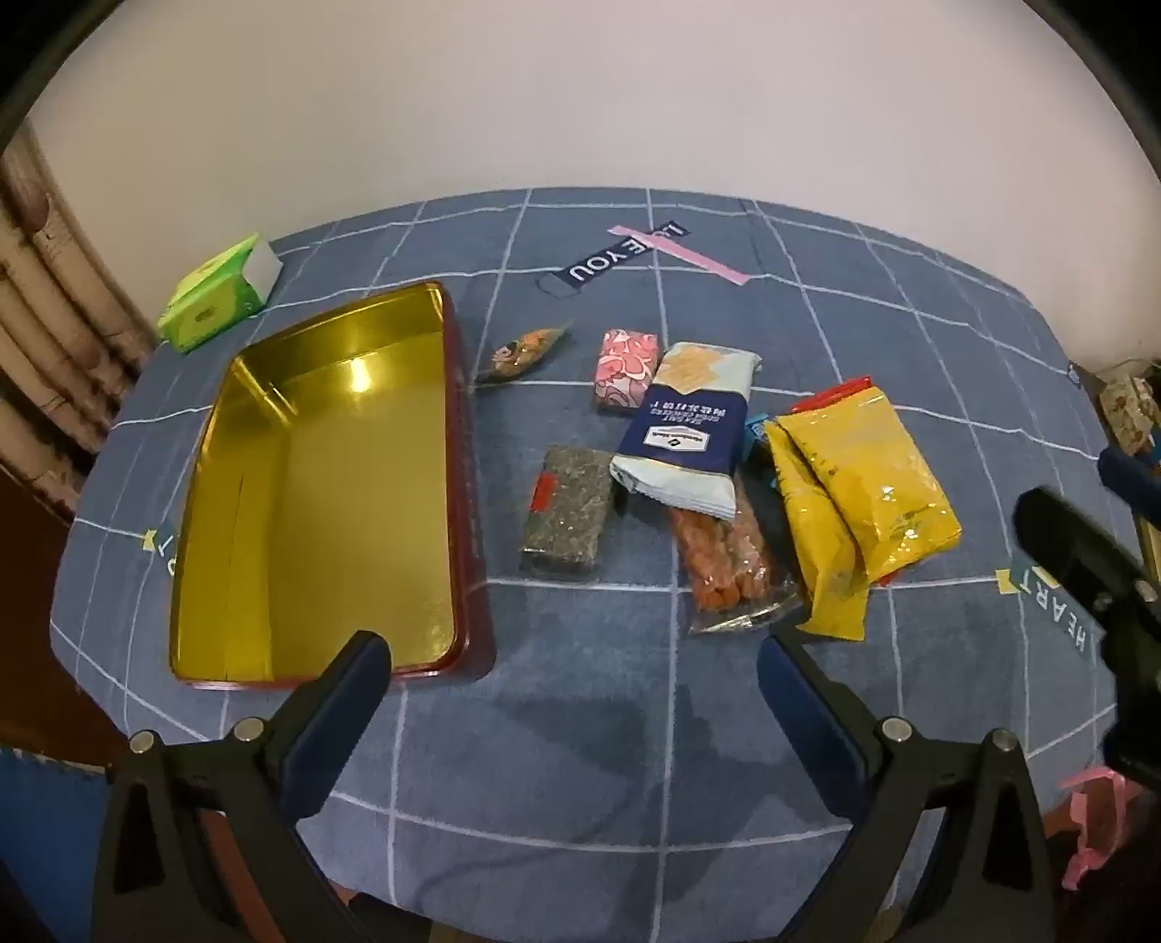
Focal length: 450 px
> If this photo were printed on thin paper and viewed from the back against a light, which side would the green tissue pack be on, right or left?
Right.
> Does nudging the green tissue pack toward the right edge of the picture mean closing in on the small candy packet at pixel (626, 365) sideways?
Yes.
